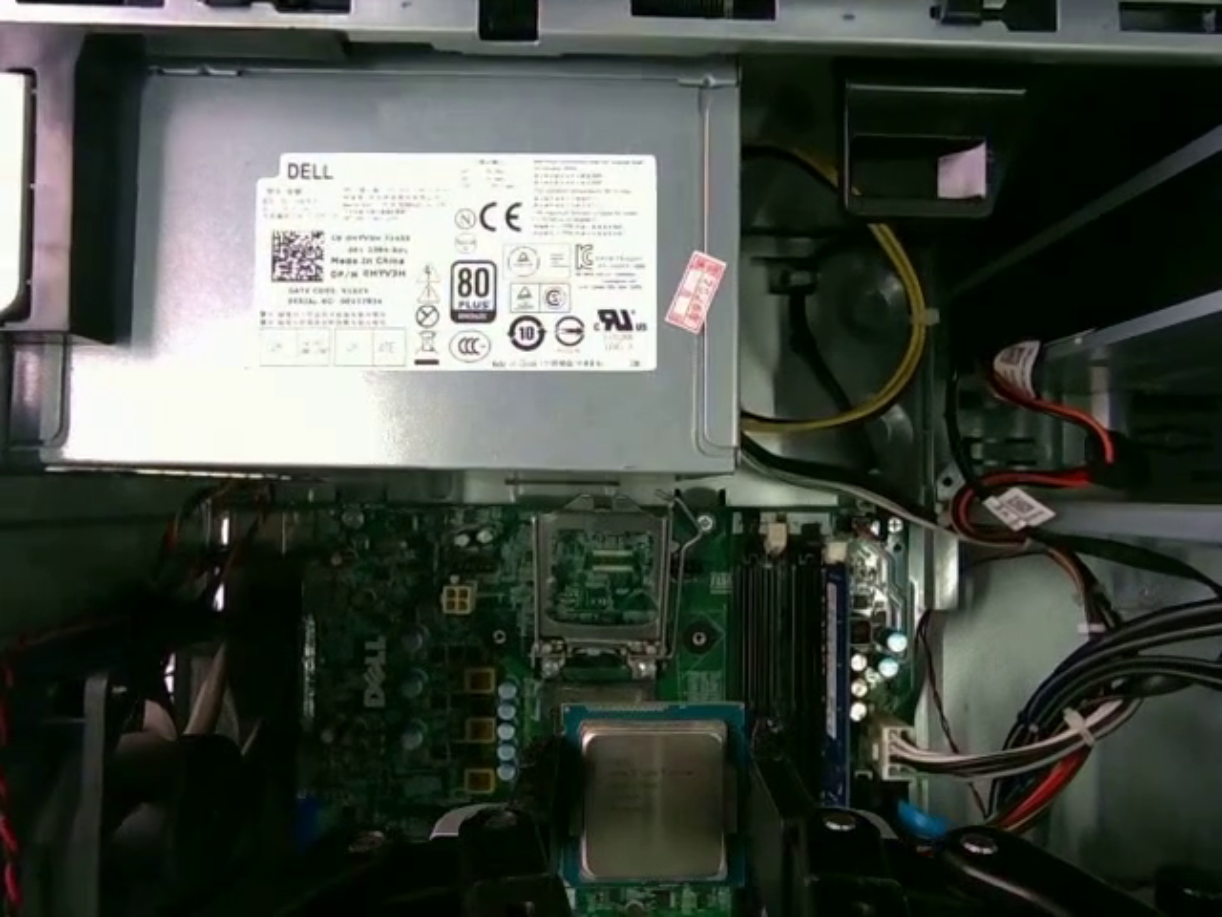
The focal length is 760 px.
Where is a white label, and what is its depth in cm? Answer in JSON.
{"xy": [430, 262], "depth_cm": 14.6}
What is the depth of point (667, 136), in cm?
14.7
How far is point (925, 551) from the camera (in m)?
0.296
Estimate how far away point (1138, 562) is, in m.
0.222
